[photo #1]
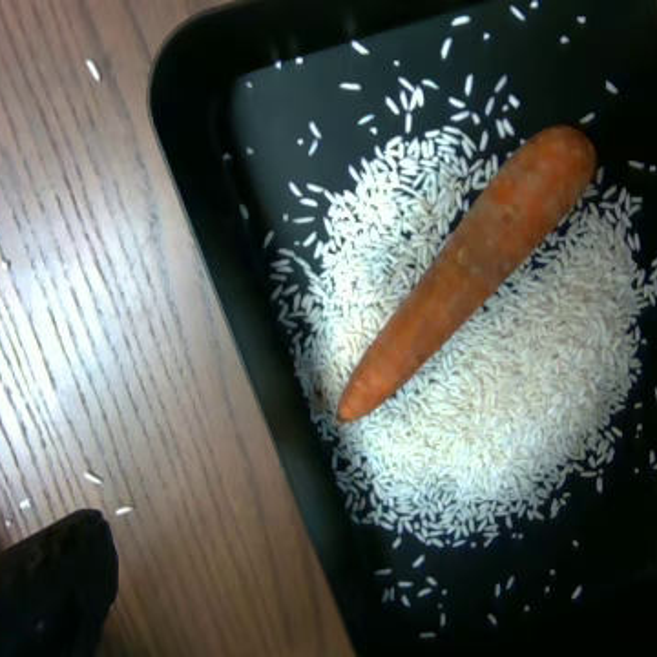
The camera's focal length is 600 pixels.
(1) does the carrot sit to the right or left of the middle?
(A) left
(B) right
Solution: B
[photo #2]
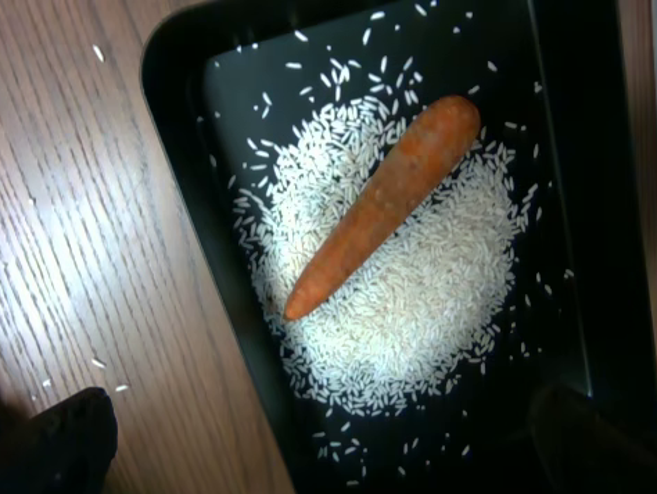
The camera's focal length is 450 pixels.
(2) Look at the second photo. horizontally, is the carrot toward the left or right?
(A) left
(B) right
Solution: B
